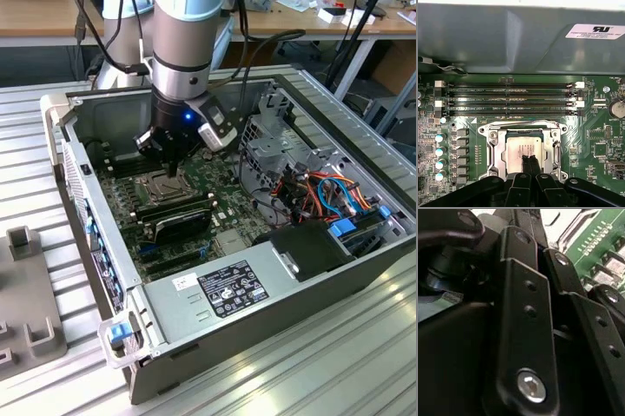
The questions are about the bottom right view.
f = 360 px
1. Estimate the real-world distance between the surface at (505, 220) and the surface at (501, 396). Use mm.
95
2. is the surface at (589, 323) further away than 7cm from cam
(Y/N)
Y
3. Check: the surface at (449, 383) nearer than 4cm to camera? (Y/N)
N
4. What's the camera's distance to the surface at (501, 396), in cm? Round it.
7
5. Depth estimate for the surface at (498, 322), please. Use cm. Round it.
8
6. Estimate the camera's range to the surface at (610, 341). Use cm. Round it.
10
